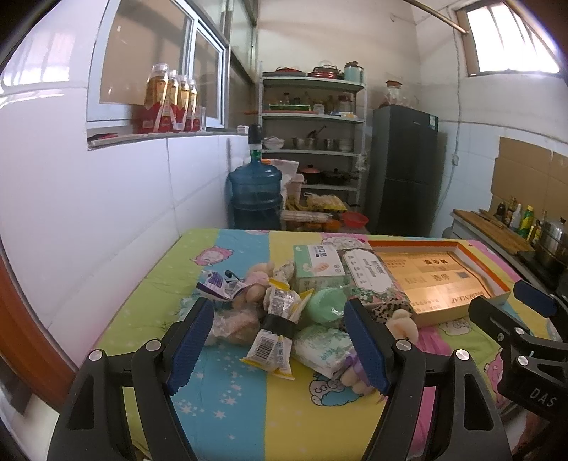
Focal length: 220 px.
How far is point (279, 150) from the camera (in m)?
1.968
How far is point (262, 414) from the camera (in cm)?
17.4
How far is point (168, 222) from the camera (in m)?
0.509
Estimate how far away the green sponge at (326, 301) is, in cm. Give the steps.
True size ≈ 4.6 cm
Opposite edges: (320, 324), (330, 287)
Apparent size = √((330 - 320)² + (324 - 287)²) = 38 px
Distance = focal length · true size / apparent size = 220 · 4.6 / 38 = 26.6 cm
